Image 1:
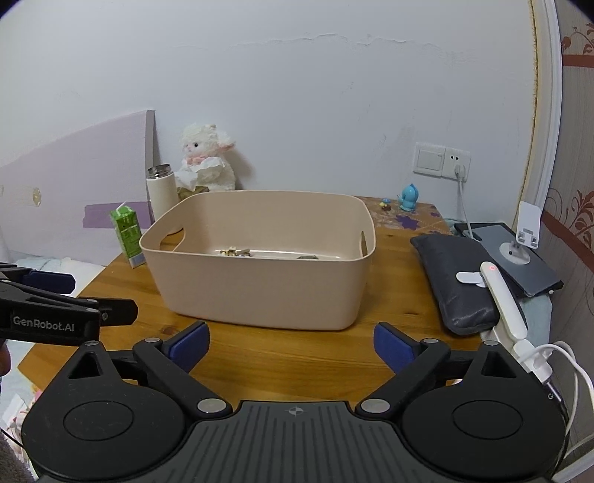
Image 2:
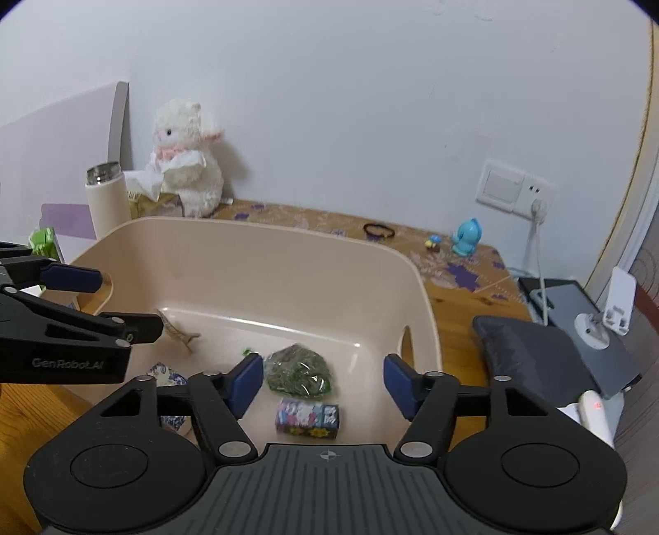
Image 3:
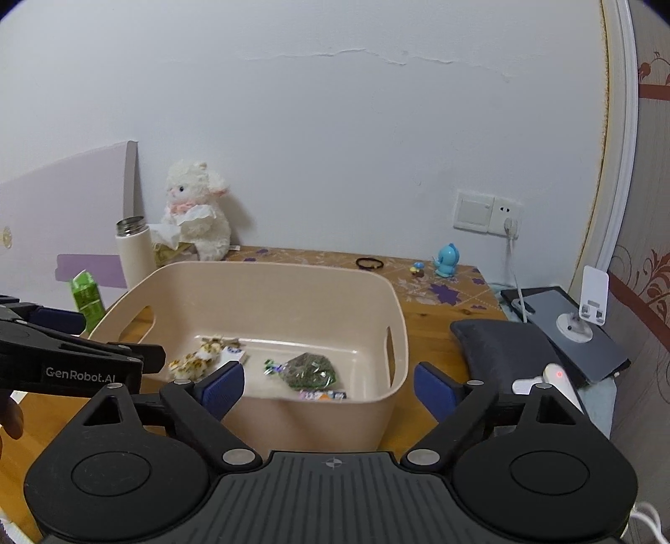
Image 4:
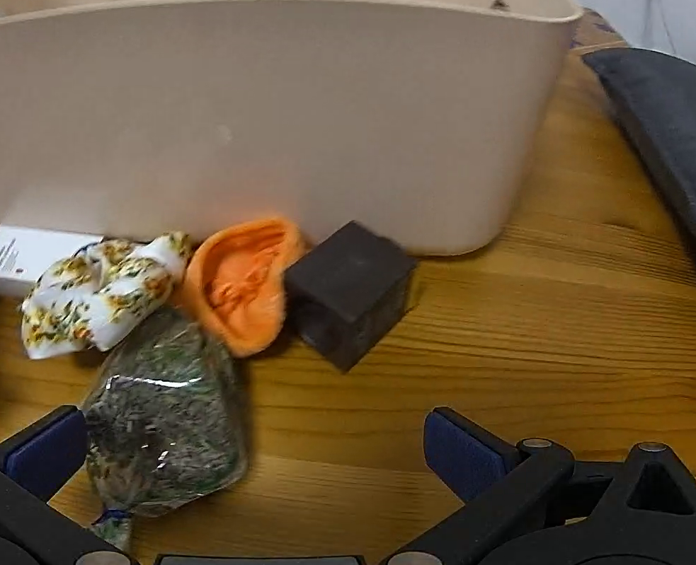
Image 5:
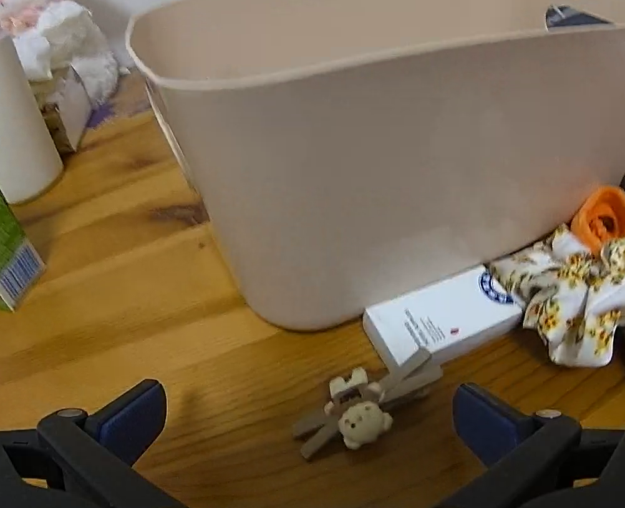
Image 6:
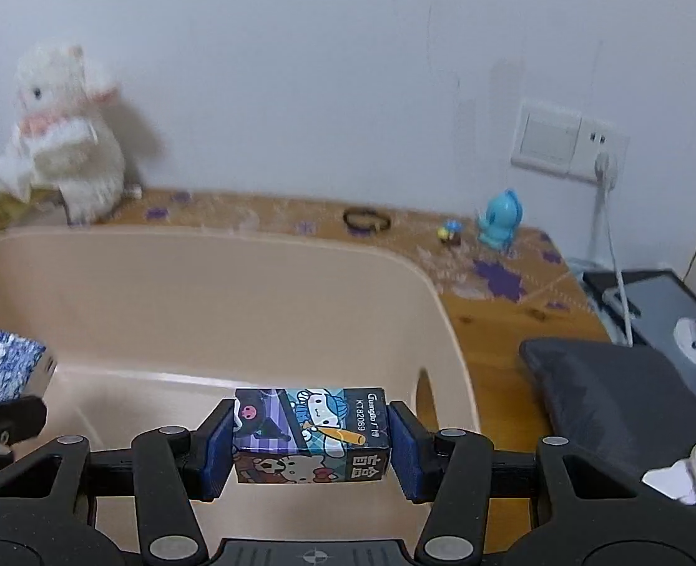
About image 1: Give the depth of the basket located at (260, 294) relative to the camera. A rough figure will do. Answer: 31 centimeters.
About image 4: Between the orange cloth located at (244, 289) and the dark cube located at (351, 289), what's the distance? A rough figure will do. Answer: 4 centimeters.
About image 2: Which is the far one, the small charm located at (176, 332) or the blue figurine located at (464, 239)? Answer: The blue figurine.
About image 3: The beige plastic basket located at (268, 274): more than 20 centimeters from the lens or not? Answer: Yes.
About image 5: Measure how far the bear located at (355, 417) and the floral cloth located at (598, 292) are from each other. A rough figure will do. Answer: 10 centimeters.
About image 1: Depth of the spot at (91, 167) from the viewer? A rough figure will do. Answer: 77 centimeters.
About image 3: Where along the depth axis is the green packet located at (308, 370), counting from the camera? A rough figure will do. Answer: 35 centimeters.
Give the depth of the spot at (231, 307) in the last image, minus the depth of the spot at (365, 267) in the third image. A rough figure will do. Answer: -36 centimeters.
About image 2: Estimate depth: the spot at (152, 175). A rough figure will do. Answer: 43 centimeters.
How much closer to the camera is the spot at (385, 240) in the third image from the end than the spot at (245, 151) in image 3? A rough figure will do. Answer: 43 centimeters.
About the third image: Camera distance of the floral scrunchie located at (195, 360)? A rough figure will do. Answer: 37 centimeters.
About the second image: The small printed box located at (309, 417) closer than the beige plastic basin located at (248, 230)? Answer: Yes.
